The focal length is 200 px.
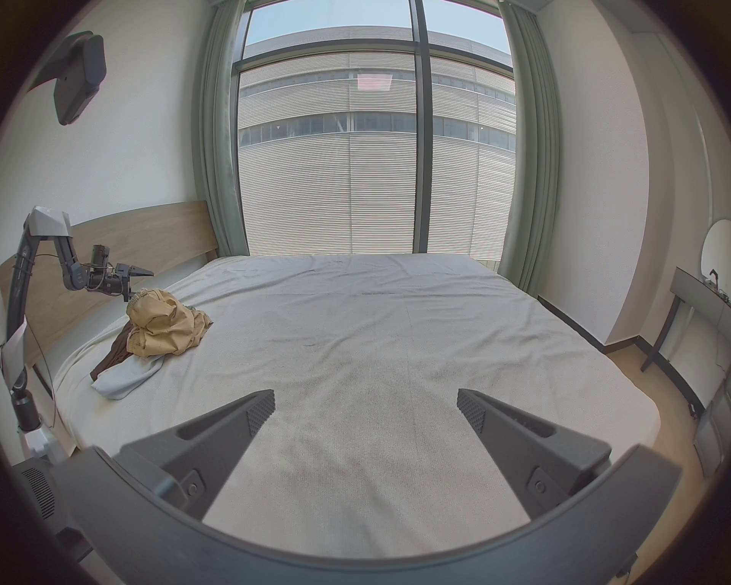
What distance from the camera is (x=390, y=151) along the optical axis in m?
1.240

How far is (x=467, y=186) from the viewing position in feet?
4.067

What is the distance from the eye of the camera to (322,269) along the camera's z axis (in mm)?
1054

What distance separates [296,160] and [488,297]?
4.968 ft

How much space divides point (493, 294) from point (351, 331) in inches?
25.33

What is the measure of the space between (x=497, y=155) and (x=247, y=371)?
1.908 meters

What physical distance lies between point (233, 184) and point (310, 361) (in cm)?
146.0

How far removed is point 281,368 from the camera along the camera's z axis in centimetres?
42.5

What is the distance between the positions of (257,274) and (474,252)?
1547 millimetres

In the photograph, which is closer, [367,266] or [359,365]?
[359,365]

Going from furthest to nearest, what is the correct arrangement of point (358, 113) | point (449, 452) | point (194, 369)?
point (358, 113), point (194, 369), point (449, 452)

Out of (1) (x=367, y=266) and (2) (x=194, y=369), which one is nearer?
(2) (x=194, y=369)

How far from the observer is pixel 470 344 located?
47.9cm

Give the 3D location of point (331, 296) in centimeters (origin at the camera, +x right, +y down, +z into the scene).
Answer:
(-13.0, 1.4, 75.5)

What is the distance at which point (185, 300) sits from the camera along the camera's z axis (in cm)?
71.1

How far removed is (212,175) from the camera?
3.541 feet

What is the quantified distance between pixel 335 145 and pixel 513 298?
1.465m

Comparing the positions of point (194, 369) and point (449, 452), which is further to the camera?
point (194, 369)

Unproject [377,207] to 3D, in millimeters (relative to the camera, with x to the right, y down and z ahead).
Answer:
(90, -640, 1404)

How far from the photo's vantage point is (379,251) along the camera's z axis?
1.531m

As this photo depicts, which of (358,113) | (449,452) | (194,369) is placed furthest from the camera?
(358,113)

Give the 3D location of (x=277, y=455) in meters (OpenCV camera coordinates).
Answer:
(-0.141, 0.262, 0.246)

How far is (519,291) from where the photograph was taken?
2.583 feet
